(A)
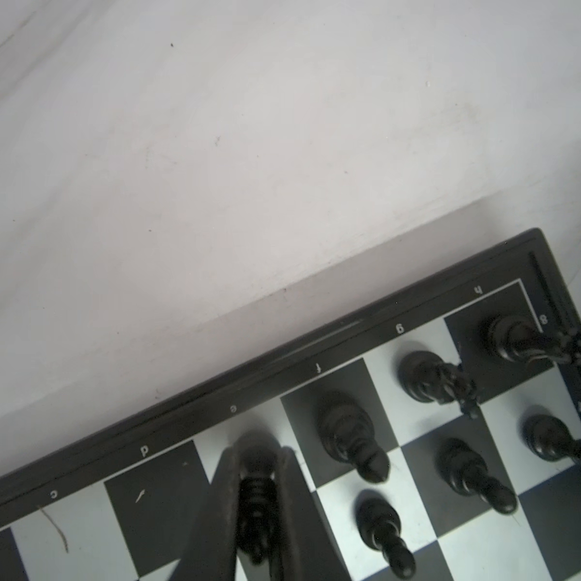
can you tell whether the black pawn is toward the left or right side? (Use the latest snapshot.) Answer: Right.
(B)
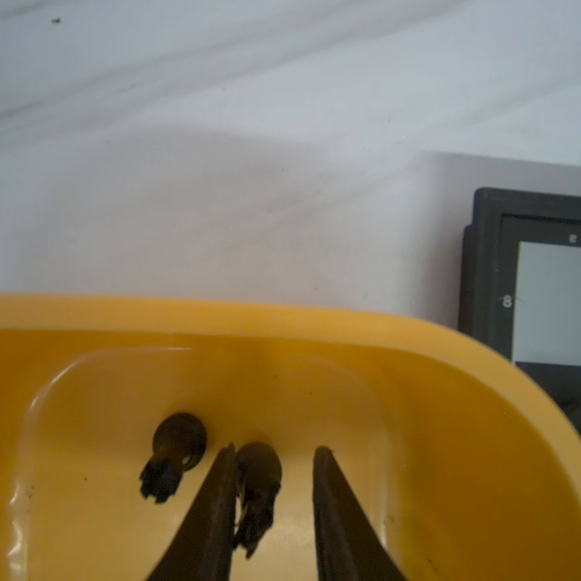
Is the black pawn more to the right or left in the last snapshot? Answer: Left.
